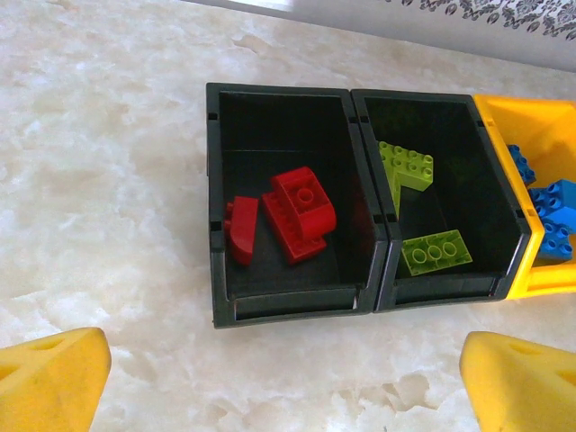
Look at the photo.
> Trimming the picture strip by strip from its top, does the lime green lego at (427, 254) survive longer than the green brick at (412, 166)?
Yes.
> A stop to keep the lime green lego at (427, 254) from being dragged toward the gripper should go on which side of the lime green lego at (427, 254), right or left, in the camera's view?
Left.
